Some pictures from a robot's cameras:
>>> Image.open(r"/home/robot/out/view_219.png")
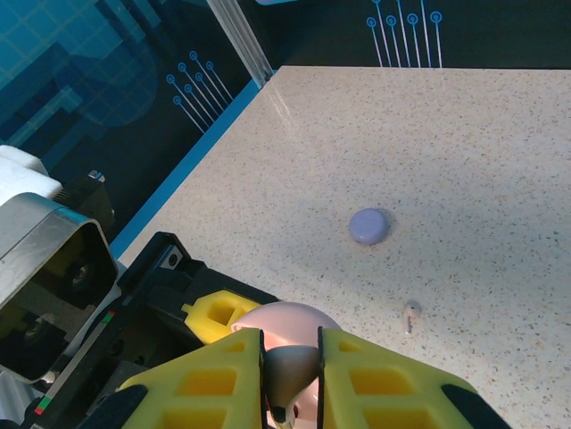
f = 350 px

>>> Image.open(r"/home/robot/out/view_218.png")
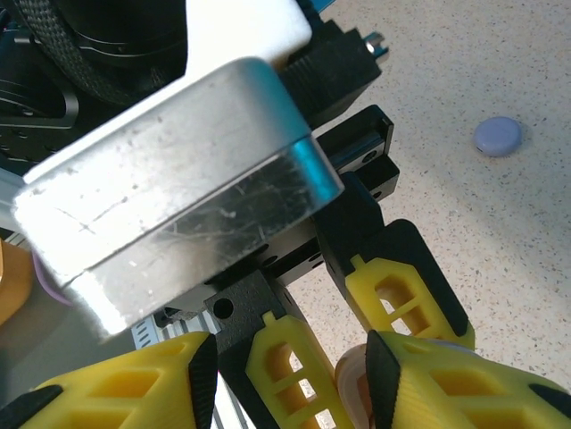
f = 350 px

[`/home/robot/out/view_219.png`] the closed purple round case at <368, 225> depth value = 43.8 centimeters
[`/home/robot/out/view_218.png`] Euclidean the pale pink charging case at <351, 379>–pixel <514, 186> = 38.0 centimeters
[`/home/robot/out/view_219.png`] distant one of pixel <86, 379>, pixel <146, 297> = pixel <146, 297>
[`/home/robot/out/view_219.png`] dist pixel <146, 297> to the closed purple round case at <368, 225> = 33.2 centimeters
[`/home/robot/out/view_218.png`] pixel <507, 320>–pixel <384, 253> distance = 31.5 centimeters
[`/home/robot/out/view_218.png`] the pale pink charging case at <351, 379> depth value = 9.9 centimeters
